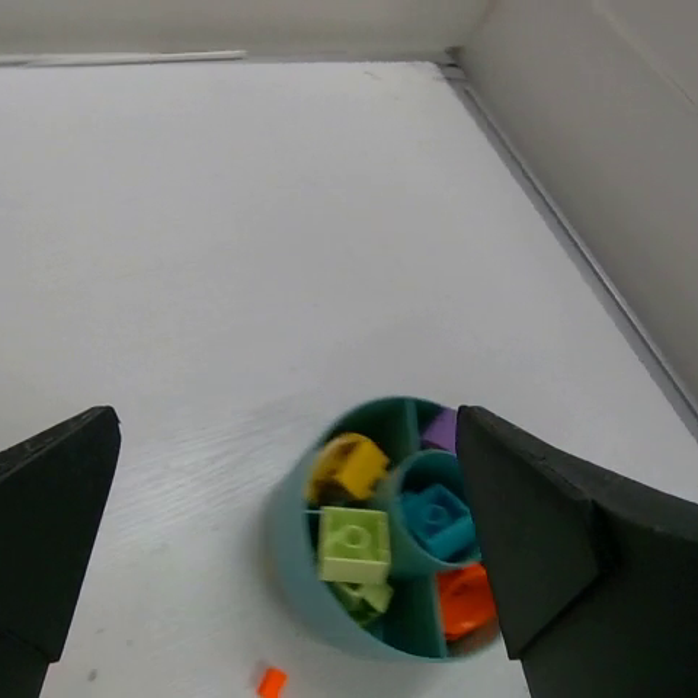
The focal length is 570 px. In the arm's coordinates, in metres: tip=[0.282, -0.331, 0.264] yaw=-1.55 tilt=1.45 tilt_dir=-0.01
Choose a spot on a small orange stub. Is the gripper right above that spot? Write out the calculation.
Small orange stub: pixel (279, 676)
Where the gripper would land: (178, 586)
Offset right in the image ≈ 0.063 m
Offset up in the image ≈ -0.048 m
Image right, in the arm's axes = (cos(yaw), sin(yaw)) = (cos(-1.55), sin(-1.55)) = (0.021, -1.000)
Image up, in the arm's axes = (-sin(yaw), cos(yaw)) = (1.000, 0.021)
Move = offset right · image right + offset up · image up = 0.063 · (0.021, -1.000) + (-0.048) · (1.000, 0.021) = (-0.047, -0.064) m
Goal = tip + move = (0.282, -0.331) + (-0.047, -0.064) = (0.235, -0.395) m
Length of the move = √((-0.047)² + (-0.064)²) = 0.079 m
Lined up (within 0.02 m)? 0.079 ≥ 0.02, so no
